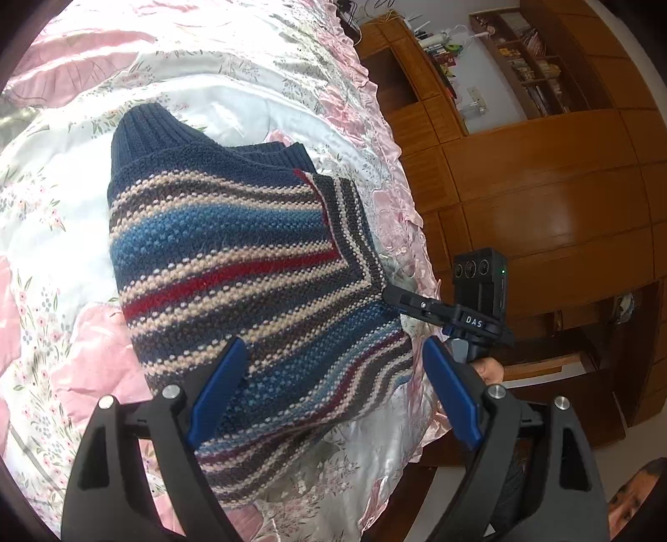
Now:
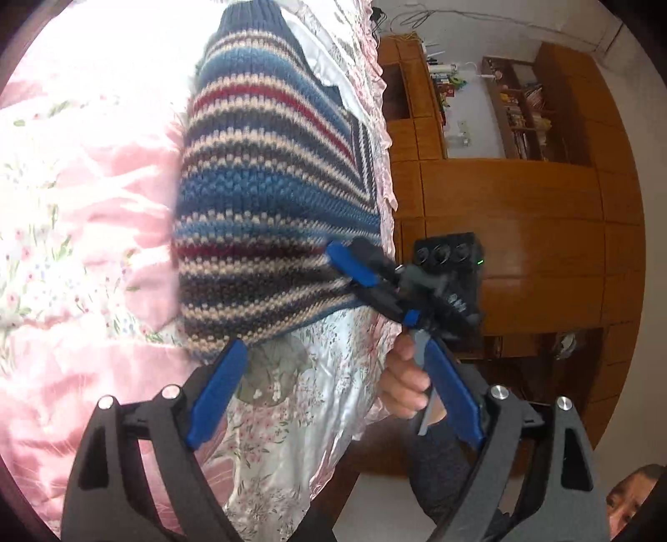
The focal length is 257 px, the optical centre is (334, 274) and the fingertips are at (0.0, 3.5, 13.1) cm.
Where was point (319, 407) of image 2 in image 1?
[354, 473]
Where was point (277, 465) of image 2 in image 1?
[314, 529]
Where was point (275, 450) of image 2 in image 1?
[310, 521]
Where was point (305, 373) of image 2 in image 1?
[332, 457]
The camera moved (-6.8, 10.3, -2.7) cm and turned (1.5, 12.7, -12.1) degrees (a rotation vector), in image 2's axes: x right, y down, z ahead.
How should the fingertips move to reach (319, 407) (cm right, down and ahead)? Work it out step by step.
In image 1: (354, 473)
Lens distortion: too large to triangulate
Depth ~ 27.1 cm
Right of the camera ~ -1.8 cm
Down from the camera ~ 15.5 cm
Offset = (right, down, depth) - fingertips = (-1.8, 15.5, 27.1) - (0.0, 3.5, 13.1) = (-1.8, 12.0, 14.0) cm
Is that point where the fingertips would close? no
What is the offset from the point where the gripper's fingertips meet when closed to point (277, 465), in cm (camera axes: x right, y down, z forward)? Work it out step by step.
In image 1: (314, 529)
Lens distortion: too large to triangulate
Depth ~ 18.3 cm
Right of the camera ~ -5.3 cm
Down from the camera ~ 17.5 cm
Offset = (right, down, depth) - fingertips = (-5.3, 17.5, 18.3) - (0.0, 3.5, 13.1) = (-5.3, 14.0, 5.2) cm
Is that point where the fingertips would close? no
